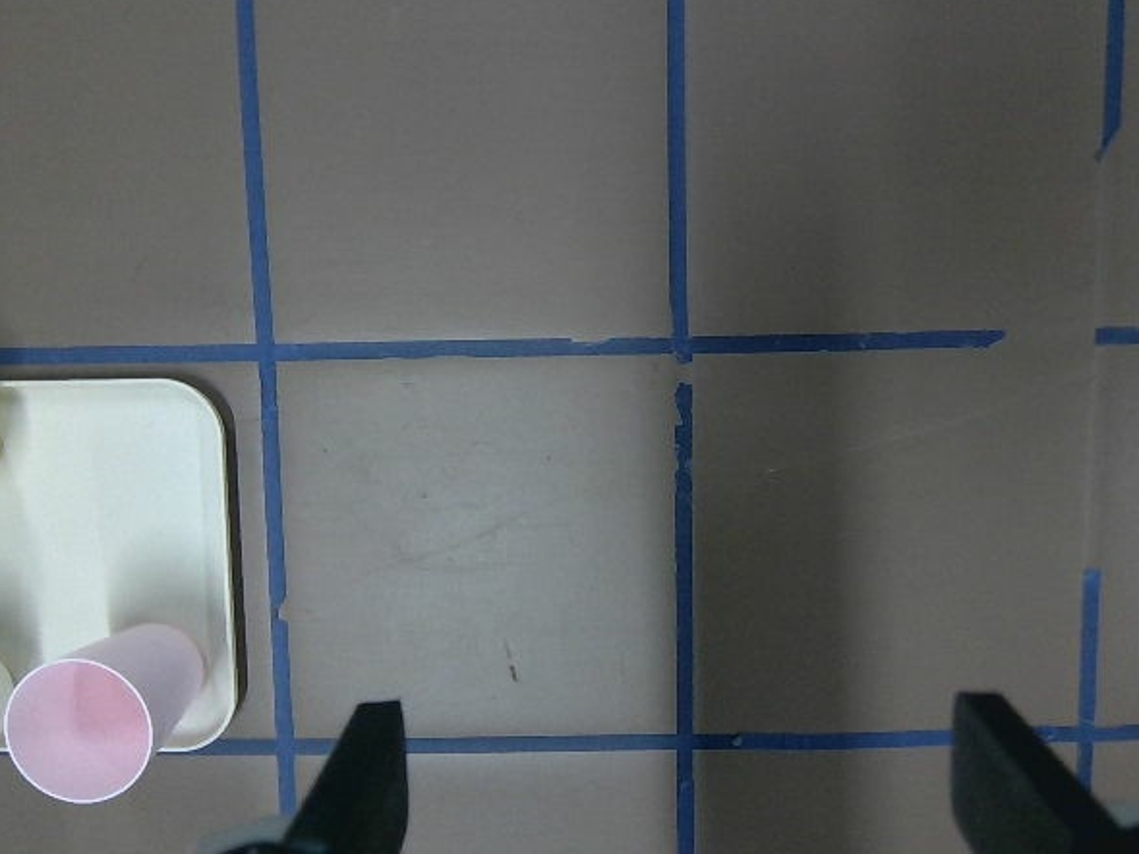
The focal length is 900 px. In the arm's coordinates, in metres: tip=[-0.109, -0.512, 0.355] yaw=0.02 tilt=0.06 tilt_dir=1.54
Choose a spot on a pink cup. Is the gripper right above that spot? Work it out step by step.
Pink cup: at (89, 717)
Going straight down, the gripper lands at: (630, 458)
Offset right in the image: about -0.290 m
Offset up in the image: about -0.123 m
Image right, in the arm's axes = (cos(yaw), sin(yaw)) = (cos(0.02), sin(0.02)) = (1.000, 0.020)
Image up, in the arm's axes = (-sin(yaw), cos(yaw)) = (-0.020, 1.000)
Move = offset right * image right + offset up * image up = -0.290 * (1.000, 0.020) + (-0.123) * (-0.020, 1.000) = (-0.288, -0.129) m
Target = tip + move = (-0.109, -0.512) + (-0.288, -0.129) = (-0.397, -0.641) m
Distance to move = sqrt((-0.288)^2 + (-0.129)^2) = 0.316 m
Lined up (within 0.02 m)? 0.316 >= 0.02, so no
